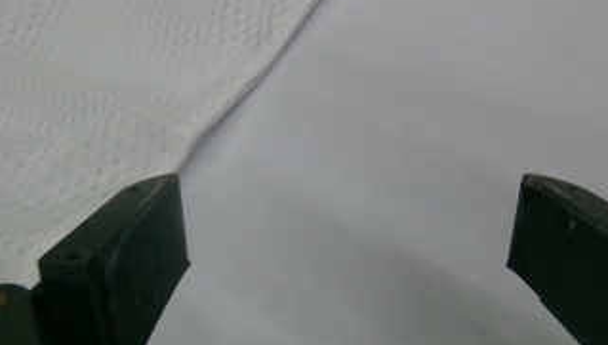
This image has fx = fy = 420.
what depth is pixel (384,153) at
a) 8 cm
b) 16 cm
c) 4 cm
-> b
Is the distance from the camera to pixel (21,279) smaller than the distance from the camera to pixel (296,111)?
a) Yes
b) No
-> a
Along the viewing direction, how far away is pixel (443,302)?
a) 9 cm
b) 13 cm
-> b
